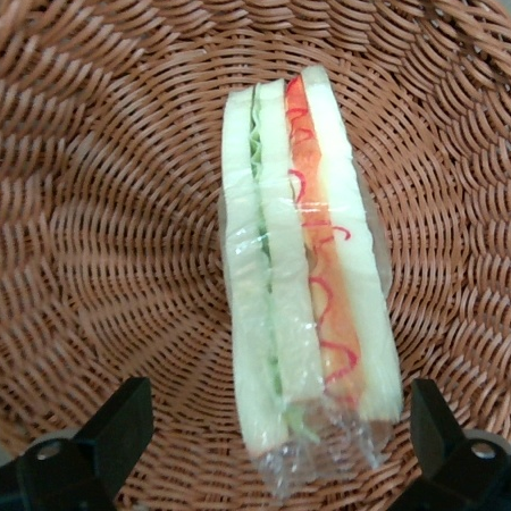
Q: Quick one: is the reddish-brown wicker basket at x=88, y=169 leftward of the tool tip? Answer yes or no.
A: Yes
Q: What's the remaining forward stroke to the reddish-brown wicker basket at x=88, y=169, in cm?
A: Something like 7.2 centimetres.
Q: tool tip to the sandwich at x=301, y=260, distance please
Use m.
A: 0.052 metres away.
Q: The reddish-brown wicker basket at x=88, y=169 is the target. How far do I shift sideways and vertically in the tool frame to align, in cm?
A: Shift 10.3 centimetres to the left and 7.9 centimetres up.
